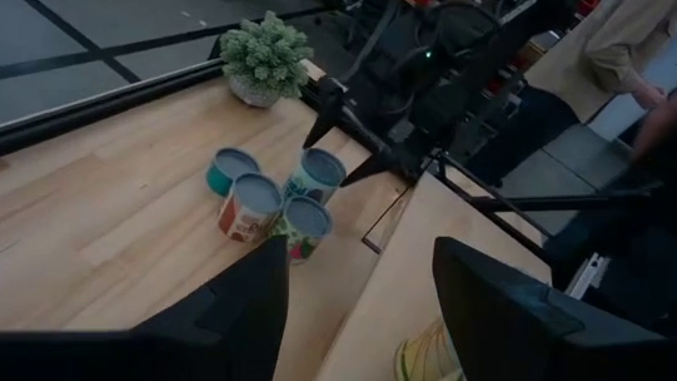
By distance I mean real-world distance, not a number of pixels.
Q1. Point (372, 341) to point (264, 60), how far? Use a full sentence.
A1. The straight-line distance between point (372, 341) and point (264, 60) is 47.5 centimetres.

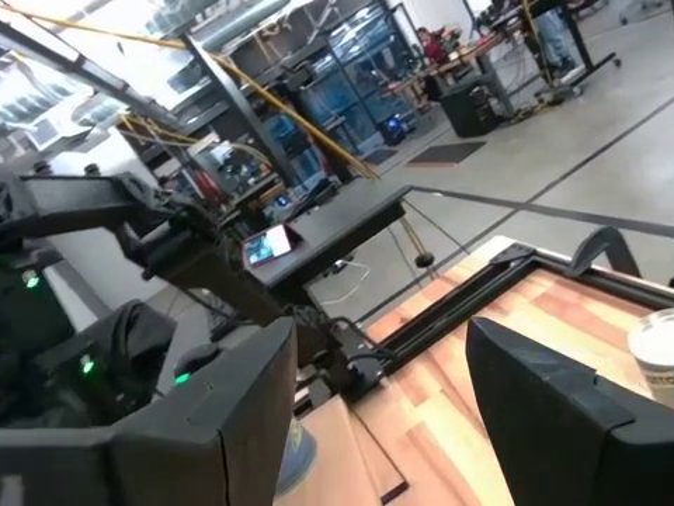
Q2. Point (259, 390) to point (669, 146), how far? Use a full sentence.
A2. The straight-line distance between point (259, 390) and point (669, 146) is 327.9 centimetres.

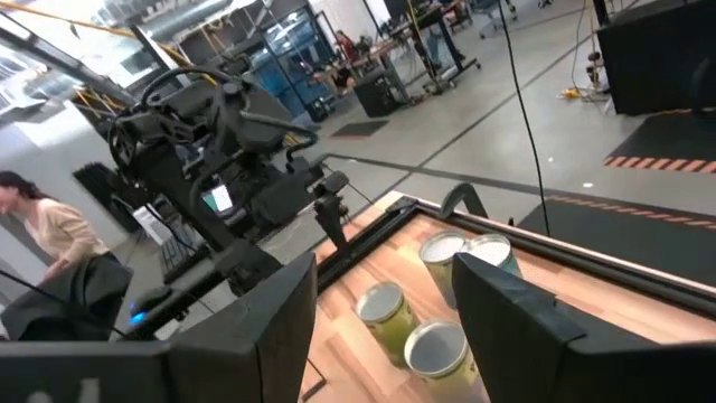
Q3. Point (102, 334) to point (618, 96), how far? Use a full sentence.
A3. The straight-line distance between point (102, 334) and point (618, 96) is 315.0 centimetres.

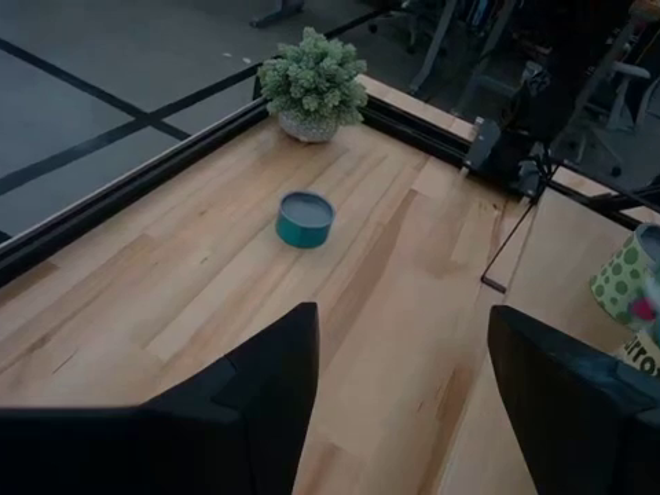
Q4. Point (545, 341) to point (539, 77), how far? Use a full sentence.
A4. The straight-line distance between point (545, 341) and point (539, 77) is 63.6 centimetres.

